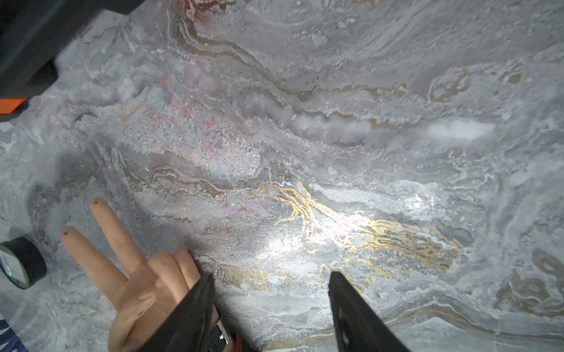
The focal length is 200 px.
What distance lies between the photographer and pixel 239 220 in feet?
0.630

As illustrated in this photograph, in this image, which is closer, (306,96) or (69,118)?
(306,96)

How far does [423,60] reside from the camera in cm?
12.6

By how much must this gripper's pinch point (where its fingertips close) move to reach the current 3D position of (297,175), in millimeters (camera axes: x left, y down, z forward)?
(-20, -48, 70)

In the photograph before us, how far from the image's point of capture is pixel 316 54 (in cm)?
14.1

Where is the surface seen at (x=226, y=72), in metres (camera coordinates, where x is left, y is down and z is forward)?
(0.038, -0.077, 0.161)

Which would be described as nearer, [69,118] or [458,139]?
[458,139]

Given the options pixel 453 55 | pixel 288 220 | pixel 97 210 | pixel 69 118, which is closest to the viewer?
pixel 453 55

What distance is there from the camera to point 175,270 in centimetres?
19.3

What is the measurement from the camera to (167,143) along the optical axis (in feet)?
0.633

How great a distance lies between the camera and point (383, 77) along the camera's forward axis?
0.133 meters

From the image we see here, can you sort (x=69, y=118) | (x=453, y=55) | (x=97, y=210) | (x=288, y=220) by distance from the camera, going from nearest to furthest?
(x=453, y=55) → (x=288, y=220) → (x=97, y=210) → (x=69, y=118)

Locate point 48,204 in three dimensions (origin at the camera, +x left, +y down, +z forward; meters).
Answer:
(0.308, 0.041, 0.269)

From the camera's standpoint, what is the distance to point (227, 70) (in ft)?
0.528

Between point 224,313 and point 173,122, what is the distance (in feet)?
0.675

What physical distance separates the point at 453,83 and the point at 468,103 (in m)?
0.015

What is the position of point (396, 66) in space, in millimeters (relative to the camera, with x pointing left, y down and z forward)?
(-82, -65, 130)

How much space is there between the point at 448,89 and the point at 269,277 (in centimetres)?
20.2

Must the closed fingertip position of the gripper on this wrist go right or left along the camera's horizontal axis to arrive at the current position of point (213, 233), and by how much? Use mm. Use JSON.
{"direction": "left", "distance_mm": 63}

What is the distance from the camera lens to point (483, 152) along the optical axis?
12.8 centimetres

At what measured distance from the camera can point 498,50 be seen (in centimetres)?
11.5

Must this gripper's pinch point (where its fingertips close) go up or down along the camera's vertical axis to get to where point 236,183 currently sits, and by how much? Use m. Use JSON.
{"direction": "up", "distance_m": 0.041}

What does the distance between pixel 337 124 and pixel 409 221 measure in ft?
0.290

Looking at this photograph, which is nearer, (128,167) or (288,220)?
(288,220)

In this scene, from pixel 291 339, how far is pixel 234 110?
22.7 cm

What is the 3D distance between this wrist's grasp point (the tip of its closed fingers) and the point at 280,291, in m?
0.121

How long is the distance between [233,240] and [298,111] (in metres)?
0.133
